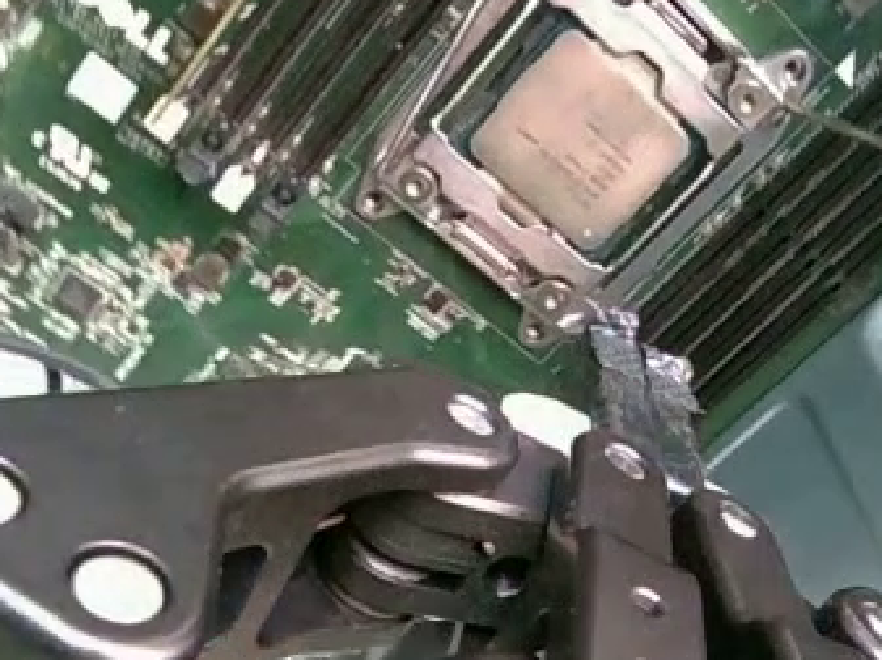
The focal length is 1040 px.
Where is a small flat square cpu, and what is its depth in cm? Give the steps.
Location: (590, 132)
Opposite edges: (524, 203), (648, 72)
Size in pixels = √((648 - 524)² + (203 - 72)²) = 180 px
Actual size ≈ 4.3 cm
Depth = focal length · actual size / size in pixels = 1040 · 4.3 / 180 = 24.8 cm
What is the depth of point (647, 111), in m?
0.248
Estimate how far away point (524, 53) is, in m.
0.245
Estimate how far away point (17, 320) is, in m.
0.282
